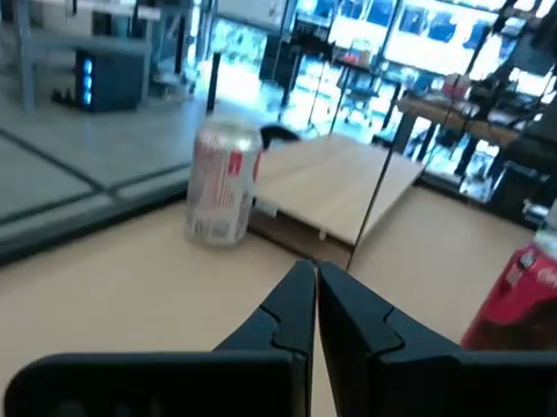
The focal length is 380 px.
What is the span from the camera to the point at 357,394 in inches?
2.64

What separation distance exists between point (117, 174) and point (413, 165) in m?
2.35

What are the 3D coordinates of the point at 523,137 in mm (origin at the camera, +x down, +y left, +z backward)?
(-126, -435, -662)

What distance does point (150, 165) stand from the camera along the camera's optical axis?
9.417ft

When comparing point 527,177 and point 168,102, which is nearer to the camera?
point 527,177

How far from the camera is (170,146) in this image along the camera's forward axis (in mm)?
3317

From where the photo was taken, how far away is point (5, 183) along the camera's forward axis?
2198 millimetres

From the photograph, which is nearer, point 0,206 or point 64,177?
point 0,206

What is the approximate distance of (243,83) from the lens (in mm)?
4455

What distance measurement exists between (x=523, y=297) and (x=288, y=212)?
228mm

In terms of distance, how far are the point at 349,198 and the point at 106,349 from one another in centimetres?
31.8

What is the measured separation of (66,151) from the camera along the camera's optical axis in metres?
2.79

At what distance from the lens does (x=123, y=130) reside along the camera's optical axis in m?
3.42

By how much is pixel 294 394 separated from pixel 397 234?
1.728ft

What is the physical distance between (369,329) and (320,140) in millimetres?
651

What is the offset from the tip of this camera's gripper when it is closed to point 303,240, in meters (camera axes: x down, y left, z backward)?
(0.016, -0.018, -0.319)

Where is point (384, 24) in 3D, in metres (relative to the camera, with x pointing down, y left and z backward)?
(-1.754, -1.014, -3.589)

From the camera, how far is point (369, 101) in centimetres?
370.2

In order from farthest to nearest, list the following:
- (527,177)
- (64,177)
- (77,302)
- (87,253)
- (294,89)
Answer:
(294,89) > (64,177) > (527,177) > (87,253) > (77,302)

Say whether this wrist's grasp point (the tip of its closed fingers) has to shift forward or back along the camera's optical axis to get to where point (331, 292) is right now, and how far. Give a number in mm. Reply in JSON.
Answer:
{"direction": "back", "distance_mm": 25}

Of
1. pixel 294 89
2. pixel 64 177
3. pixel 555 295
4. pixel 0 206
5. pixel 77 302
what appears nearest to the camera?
pixel 555 295

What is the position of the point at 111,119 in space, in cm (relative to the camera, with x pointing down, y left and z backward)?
(-83.5, 156.8, -354.5)

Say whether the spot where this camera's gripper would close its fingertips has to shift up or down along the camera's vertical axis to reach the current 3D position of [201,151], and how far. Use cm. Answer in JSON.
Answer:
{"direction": "up", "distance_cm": 7.5}

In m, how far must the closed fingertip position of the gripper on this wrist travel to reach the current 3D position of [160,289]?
0.26

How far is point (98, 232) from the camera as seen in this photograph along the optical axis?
0.38 meters

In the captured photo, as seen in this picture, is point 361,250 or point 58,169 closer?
point 361,250

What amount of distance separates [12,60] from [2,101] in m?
0.39
